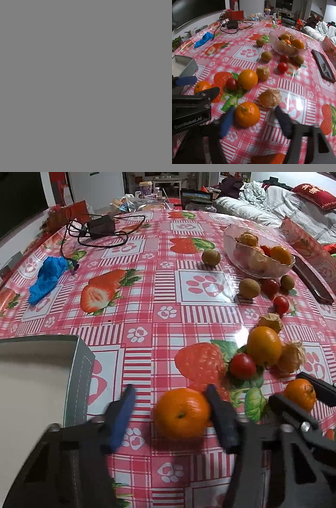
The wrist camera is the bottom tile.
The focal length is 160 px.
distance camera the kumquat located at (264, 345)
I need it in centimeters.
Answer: 11.2
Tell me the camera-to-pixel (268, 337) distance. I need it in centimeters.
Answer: 11.3
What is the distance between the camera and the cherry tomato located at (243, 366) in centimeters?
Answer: 11.5
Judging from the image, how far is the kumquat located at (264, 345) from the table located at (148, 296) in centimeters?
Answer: 13.2
